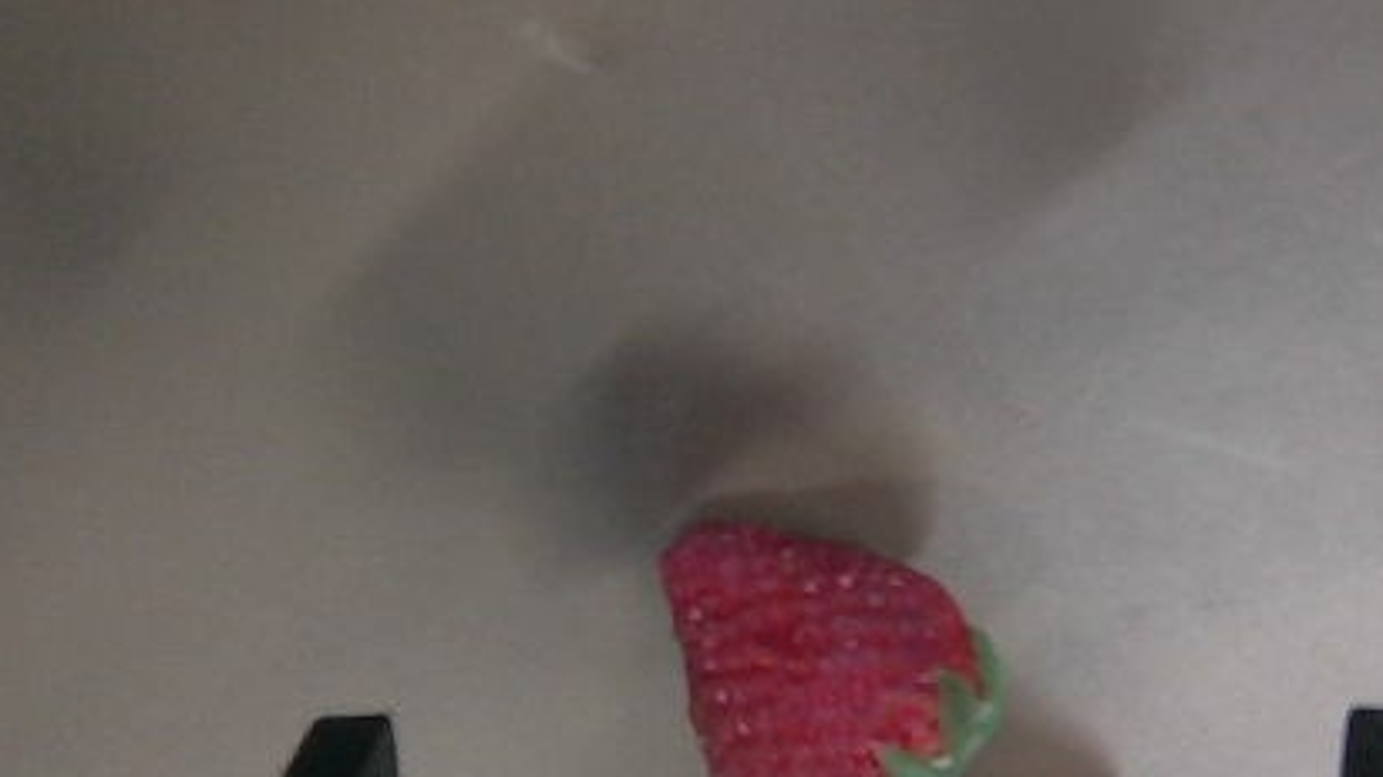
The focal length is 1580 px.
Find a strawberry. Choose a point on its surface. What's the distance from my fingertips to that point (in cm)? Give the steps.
Where the fingertips would meet: pixel (863, 750), depth: about 15.9 cm
Strawberry: pixel (839, 674), depth: about 18.0 cm
Forward = object depth - fingertip depth = 18.0 - 15.9 = 2.1 cm
Right of the fingertips: about -0.1 cm
Down from the fingertips: about -0.4 cm
Straight-line distance = sqrt(forward^2 + right^2 + down^2) = sqrt(2.1^2 + (-0.1)^2 + (-0.4)^2) = 2.1 cm
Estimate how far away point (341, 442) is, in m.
0.181
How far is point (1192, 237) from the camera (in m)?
0.171
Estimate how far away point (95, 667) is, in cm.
20.3
